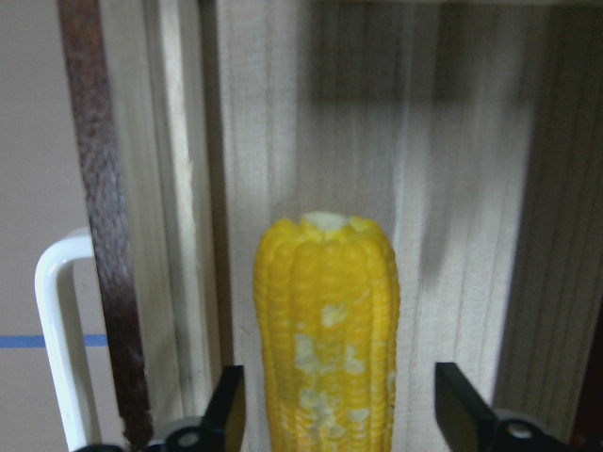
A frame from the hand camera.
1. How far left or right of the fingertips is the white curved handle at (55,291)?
9.6 cm left.
